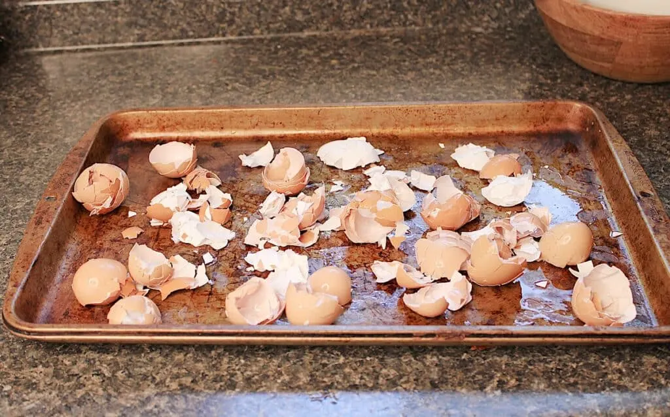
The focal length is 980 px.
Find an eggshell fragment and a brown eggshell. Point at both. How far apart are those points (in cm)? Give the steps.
Eggshell fragment: pixel (440, 297), depth ~ 67.6 cm
Brown eggshell: pixel (492, 265), depth ~ 69.0 cm
Offset in the image plane ~ 4.4 cm
Depth offset = 69.0 - 67.6 = 1.4 cm
Straight-line distance = sqrt(offset in the image plane**2 + depth offset**2) = sqrt(4.4**2 + 1.4**2) = 4.6 cm
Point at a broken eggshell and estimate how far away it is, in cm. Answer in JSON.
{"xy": [348, 153], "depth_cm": 84.1}
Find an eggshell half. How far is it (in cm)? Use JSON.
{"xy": [311, 306], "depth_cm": 66.0}
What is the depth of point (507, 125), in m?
0.871
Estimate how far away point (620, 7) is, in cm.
88.6
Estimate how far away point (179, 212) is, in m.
0.779
